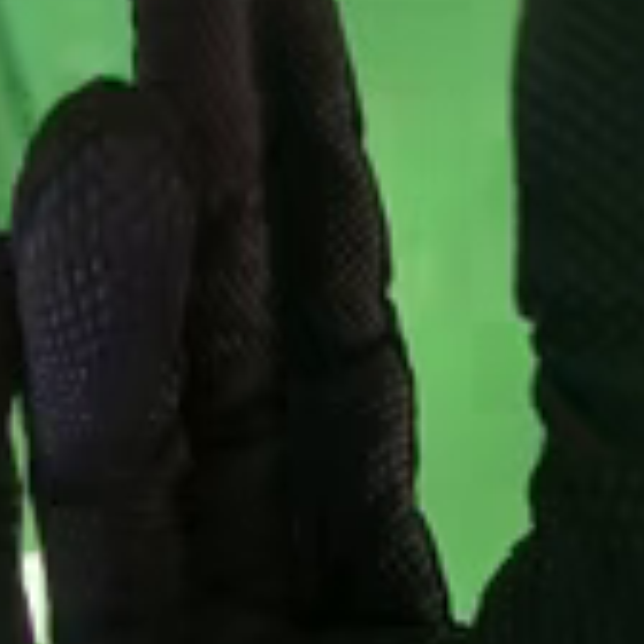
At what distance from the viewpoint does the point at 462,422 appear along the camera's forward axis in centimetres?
147.1

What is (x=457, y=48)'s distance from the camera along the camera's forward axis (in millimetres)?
1217

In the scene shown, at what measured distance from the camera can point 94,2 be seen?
114.3 cm

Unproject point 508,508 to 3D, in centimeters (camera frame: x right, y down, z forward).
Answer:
(39.6, 22.8, 152.8)

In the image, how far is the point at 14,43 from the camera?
115.3cm

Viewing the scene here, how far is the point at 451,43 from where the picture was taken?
3.985 ft

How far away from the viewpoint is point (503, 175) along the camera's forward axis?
4.230ft

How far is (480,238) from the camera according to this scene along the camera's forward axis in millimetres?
1329

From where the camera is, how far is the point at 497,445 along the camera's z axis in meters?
1.48

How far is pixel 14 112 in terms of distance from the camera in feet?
3.89
